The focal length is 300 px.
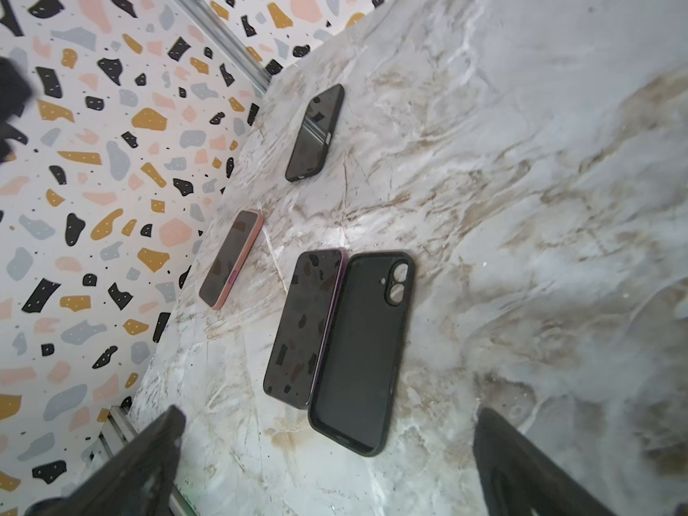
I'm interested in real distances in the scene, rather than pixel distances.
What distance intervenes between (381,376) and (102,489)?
19.9cm

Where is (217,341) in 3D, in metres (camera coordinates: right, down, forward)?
(-0.172, 0.105, 0.403)

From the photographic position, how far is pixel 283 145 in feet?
1.706

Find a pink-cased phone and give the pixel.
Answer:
(230, 259)

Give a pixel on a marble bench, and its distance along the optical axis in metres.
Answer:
[558, 219], 0.213 metres

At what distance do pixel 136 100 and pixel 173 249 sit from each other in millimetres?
273

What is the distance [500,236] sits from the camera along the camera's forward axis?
232 millimetres

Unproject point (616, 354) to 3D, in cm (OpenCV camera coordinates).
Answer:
(14.4, 4.8, 17.0)

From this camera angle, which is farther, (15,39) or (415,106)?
(15,39)

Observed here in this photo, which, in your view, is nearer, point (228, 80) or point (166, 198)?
point (166, 198)

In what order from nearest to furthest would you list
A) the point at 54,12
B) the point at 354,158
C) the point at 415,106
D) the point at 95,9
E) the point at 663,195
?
the point at 663,195, the point at 415,106, the point at 354,158, the point at 54,12, the point at 95,9

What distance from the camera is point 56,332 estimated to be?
469 mm

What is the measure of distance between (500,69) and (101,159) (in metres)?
0.619

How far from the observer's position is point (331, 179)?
0.392m

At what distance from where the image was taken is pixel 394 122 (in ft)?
1.183

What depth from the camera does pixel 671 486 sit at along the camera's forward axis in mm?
143

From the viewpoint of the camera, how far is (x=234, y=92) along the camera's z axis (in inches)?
27.40

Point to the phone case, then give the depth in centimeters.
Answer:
(363, 350), 26.0 centimeters

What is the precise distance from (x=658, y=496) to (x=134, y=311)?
668 mm

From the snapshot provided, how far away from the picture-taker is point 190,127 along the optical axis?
62.4cm
